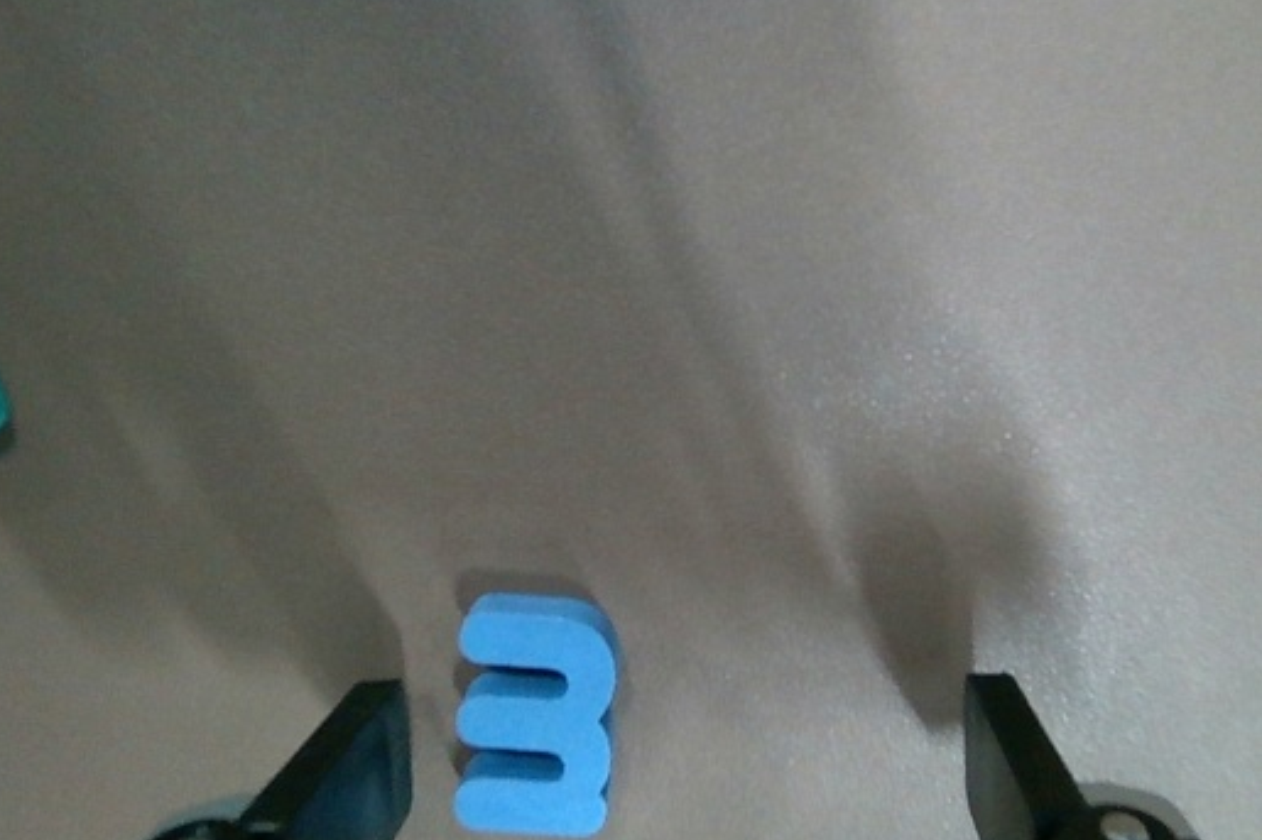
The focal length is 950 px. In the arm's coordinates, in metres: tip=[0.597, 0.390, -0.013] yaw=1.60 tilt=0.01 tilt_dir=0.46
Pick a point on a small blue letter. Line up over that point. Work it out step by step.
Small blue letter: pixel (535, 713)
Where the gripper would land: (687, 689)
Offset right in the picture ≈ -0.022 m
Offset up in the picture ≈ 0.006 m, after correcting for the viewing angle (in raw pixels, the point is below the landing spot)
Picture right, in the arm's axes = (cos(yaw), sin(yaw)) = (cos(1.60), sin(1.60)) = (-0.029, 1.000)
Picture up, in the arm's axes = (-sin(yaw), cos(yaw)) = (-1.000, -0.029)
Move = offset right × picture right + offset up × picture up = -0.022 × (-0.029, 1.000) + 0.006 × (-1.000, -0.029) = (-0.005, -0.022) m
Target = tip + move = (0.597, 0.390) + (-0.005, -0.022) = (0.592, 0.368) m
Distance to move = √((-0.005)² + (-0.022)²) = 0.023 m
Lined up to begin with (within 0.02 m)? 0.023 ≥ 0.02, so no
